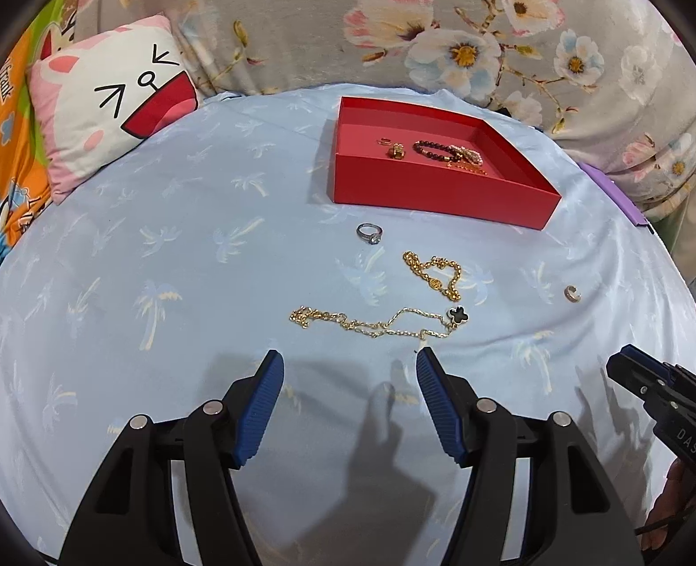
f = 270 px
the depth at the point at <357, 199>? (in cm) 23.6
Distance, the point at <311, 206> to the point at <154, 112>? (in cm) 40.9
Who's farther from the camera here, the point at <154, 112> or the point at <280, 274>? point at <154, 112>
